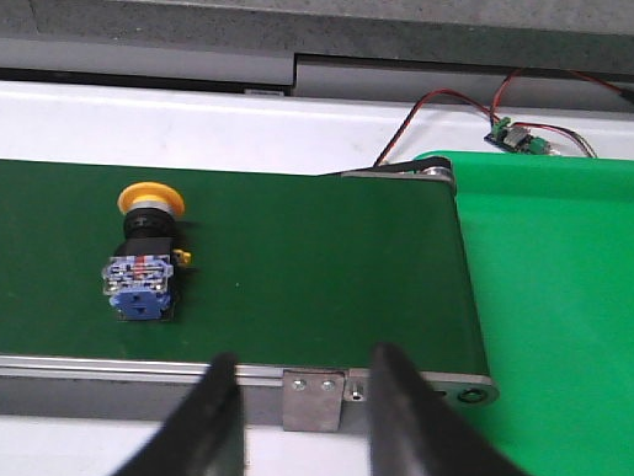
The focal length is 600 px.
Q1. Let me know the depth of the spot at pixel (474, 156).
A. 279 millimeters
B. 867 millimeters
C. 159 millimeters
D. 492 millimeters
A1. D

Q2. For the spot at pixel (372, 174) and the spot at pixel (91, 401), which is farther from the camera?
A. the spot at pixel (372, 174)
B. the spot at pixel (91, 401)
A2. A

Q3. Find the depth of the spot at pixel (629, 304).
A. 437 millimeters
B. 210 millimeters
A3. A

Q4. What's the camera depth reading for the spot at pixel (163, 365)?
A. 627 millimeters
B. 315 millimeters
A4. B

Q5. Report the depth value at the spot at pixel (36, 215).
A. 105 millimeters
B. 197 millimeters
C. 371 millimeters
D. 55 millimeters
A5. C

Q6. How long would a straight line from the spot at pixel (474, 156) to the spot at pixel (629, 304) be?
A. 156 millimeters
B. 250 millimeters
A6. A

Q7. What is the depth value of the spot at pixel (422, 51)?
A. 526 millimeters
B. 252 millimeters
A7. A

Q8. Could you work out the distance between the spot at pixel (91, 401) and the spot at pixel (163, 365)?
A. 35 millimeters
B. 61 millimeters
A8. B

